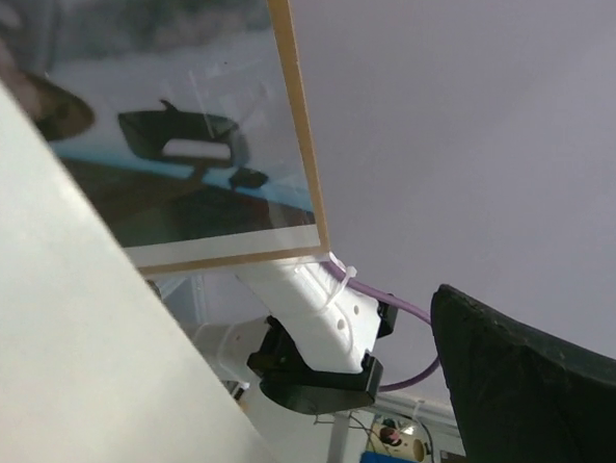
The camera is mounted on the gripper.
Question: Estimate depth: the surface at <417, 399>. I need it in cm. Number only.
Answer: 79.7

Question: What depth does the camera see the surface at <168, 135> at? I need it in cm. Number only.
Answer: 21.0

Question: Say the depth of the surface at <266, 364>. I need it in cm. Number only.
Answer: 40.2

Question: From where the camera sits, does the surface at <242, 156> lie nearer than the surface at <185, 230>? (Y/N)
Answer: Y.

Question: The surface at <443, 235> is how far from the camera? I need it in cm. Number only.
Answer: 69.1

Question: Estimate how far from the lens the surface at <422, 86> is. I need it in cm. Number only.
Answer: 60.5

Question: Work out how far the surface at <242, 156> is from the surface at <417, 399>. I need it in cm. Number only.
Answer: 70.6

